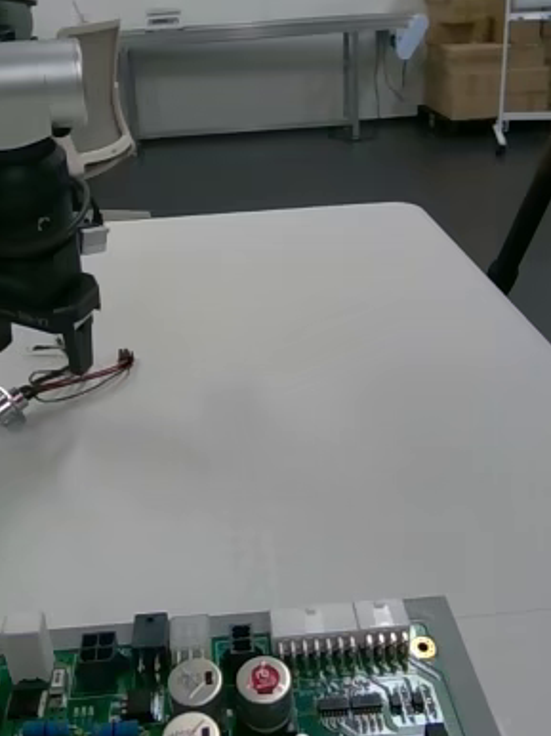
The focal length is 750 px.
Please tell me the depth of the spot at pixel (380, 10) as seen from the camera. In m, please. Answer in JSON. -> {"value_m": 4.627}
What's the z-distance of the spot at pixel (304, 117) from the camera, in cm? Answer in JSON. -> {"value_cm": 487.7}
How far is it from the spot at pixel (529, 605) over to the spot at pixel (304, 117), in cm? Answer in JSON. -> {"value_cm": 475.4}
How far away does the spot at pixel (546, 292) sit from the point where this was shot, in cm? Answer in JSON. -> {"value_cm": 275.0}
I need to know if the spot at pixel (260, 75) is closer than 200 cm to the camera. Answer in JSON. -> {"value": false}
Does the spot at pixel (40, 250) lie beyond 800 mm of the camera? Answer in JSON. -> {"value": false}
